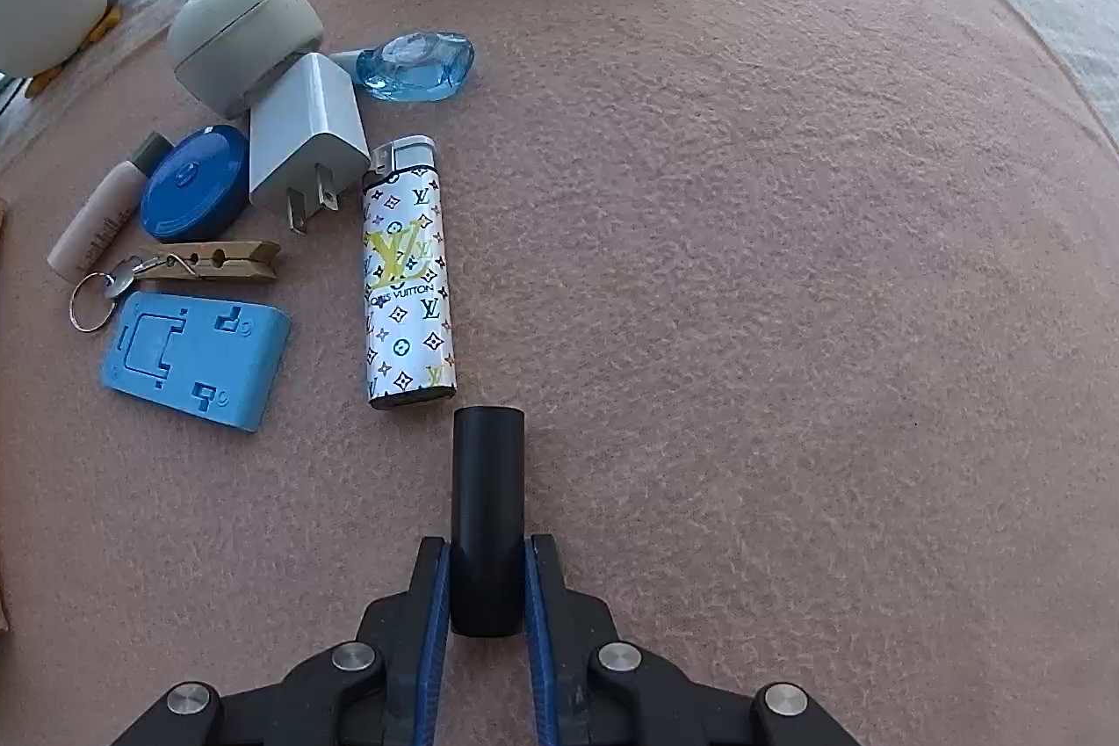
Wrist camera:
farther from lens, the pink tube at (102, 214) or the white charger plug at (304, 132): pink tube
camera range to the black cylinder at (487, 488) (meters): 0.119
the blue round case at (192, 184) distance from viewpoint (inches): 6.2
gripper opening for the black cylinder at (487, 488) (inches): 0.7
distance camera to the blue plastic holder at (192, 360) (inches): 5.9
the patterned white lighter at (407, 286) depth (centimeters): 13.5
